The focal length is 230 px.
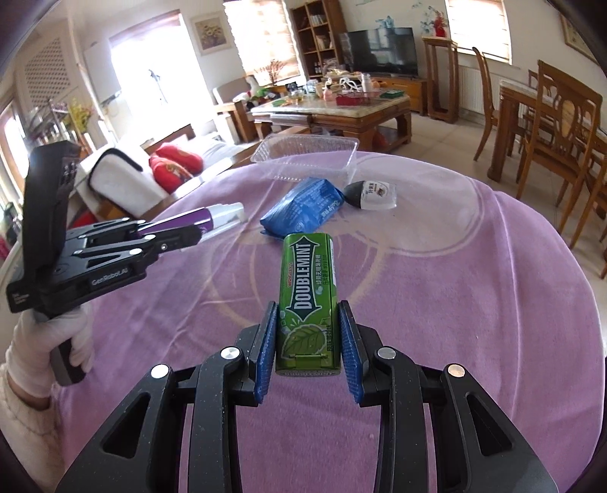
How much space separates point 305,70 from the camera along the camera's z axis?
10.848 feet

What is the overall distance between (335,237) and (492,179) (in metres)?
1.939

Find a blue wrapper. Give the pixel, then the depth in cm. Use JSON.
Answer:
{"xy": [304, 209], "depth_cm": 19.7}

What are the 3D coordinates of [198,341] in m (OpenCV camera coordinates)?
(-0.080, 0.067, 0.157)

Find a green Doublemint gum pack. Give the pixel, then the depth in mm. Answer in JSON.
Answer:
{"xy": [308, 288], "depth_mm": 113}

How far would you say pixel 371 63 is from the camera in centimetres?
254.3

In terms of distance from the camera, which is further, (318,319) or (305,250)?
(305,250)

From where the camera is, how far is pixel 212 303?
0.592 feet

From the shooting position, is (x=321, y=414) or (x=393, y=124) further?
(x=393, y=124)

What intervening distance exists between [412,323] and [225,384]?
0.117 m

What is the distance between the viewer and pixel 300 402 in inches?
4.61

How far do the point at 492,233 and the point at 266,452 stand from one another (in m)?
0.233

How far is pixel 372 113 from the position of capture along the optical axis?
137.9 centimetres

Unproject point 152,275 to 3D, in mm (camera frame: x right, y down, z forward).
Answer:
(-168, 24, 221)

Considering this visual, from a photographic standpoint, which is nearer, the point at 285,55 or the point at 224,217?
the point at 224,217

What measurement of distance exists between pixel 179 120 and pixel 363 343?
364.1cm

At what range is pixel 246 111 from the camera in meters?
2.421

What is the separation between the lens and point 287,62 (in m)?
3.066

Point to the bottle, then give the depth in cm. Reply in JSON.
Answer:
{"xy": [188, 220], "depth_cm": 17.9}

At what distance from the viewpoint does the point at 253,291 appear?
180 mm

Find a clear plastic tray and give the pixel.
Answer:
(307,152)
